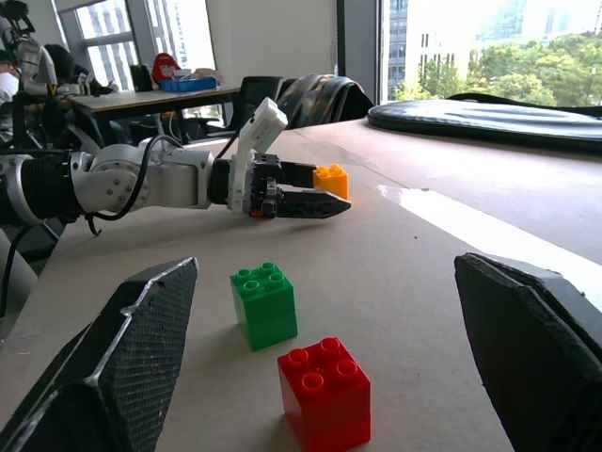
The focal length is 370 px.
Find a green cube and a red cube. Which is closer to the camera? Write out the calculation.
Green cube: at (261, 291), depth ≈ 21.5 cm
Red cube: at (324, 386), depth ≈ 15.1 cm
Comparison: 15.1 < 21.5
Answer: red cube
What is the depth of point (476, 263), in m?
0.090
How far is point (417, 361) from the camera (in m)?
0.201
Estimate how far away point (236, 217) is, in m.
0.398
